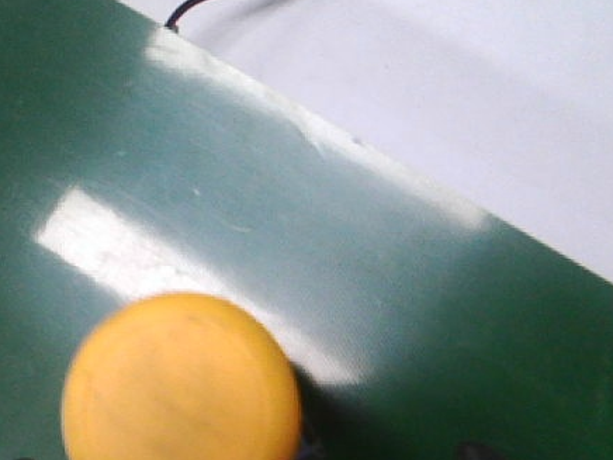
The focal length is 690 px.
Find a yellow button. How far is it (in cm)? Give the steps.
Position in the image: (183, 407)
Opposite edges: (62, 418), (298, 418)
Size in the image = 298 - 62 = 236 px
Real size ≈ 3.8 cm
Distance from the camera = focal length · real size / size in the image = 690 · 3.8 / 236 = 11.1 cm
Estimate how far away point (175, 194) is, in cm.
18.8
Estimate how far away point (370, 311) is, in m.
0.177
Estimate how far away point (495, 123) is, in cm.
25.2
